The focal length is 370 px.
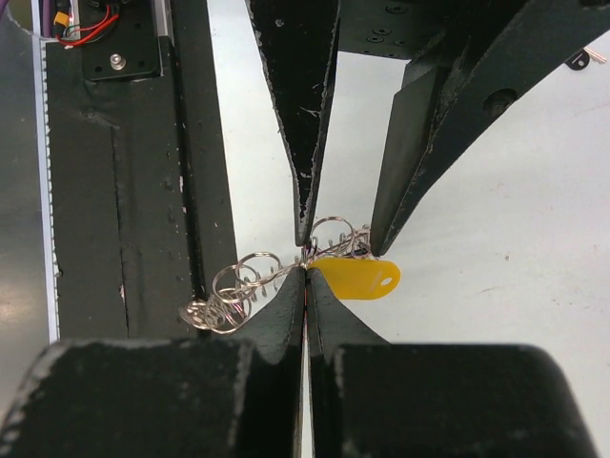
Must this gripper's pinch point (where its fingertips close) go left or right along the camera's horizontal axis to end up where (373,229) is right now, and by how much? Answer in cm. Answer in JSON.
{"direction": "right", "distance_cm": 2.7}

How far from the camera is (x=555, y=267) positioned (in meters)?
0.344

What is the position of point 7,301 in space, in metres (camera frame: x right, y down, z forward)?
(-0.266, 0.061, 0.324)

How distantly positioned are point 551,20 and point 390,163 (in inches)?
2.39

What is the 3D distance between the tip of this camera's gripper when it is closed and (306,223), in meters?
0.020

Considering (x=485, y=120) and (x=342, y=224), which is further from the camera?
(x=342, y=224)

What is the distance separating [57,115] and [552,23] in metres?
0.397

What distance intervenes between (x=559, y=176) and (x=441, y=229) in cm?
12.9

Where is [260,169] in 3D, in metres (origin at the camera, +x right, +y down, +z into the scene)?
(-0.046, -0.058, 0.350)

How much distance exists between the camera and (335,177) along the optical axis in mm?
351

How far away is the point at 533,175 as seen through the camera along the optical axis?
355 mm

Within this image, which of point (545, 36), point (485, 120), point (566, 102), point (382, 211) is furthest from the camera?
point (566, 102)

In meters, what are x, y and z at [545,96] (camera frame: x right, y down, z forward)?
(0.235, -0.133, 0.366)

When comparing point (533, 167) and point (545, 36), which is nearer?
point (545, 36)

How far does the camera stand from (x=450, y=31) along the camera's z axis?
9.8 cm

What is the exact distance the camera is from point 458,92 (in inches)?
3.85

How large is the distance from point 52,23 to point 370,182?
1.129 ft

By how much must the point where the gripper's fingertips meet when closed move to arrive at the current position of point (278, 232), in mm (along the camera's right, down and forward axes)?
(-27, -16, 193)

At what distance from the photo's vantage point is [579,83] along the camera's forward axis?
0.368m

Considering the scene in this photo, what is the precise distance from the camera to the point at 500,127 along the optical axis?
0.361 m

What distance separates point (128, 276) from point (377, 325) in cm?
22.7

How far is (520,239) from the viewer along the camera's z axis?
34.6cm

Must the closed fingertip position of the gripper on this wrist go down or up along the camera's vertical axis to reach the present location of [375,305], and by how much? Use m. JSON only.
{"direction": "down", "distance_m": 0.050}

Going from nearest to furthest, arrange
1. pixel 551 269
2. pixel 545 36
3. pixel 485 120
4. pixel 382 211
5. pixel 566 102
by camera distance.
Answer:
1. pixel 545 36
2. pixel 485 120
3. pixel 382 211
4. pixel 551 269
5. pixel 566 102

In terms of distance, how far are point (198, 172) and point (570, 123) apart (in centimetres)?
36.5

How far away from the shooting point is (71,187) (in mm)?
338
